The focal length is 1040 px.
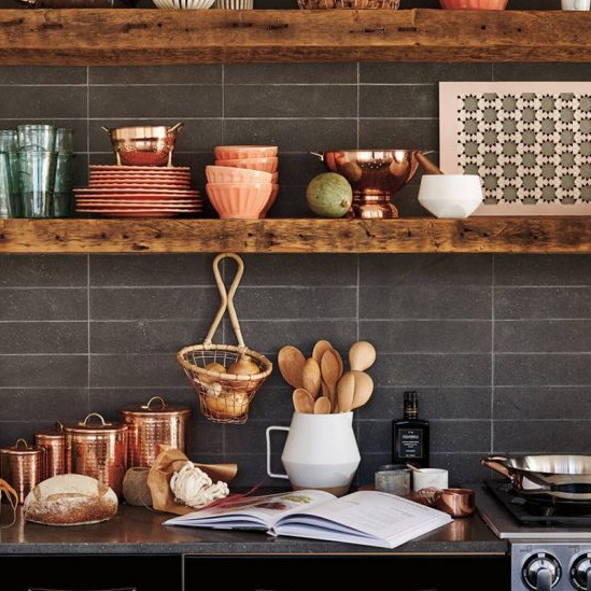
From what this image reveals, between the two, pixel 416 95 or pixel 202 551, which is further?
pixel 416 95

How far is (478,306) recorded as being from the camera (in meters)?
2.97

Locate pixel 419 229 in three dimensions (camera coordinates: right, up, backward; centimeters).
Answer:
(31, 16, -259)

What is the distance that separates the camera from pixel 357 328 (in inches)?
117

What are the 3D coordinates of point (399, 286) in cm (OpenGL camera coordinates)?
(30, 2, -297)

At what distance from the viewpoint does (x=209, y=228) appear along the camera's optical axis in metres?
2.60

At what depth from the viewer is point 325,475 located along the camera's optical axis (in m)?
2.75

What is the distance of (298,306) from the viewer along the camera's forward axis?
9.74ft

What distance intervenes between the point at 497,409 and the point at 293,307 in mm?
653

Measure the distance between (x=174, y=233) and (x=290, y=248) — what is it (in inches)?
11.5

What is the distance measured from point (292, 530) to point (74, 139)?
1289 millimetres

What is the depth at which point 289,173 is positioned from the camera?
116 inches

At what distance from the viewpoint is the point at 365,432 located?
9.74ft

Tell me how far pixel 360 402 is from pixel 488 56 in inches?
39.7

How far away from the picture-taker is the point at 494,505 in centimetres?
266

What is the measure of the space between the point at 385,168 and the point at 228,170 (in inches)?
16.4

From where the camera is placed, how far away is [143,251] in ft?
8.55

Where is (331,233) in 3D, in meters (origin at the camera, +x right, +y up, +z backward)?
(0.09, 0.16, -2.61)

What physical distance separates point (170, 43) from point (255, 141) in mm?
453
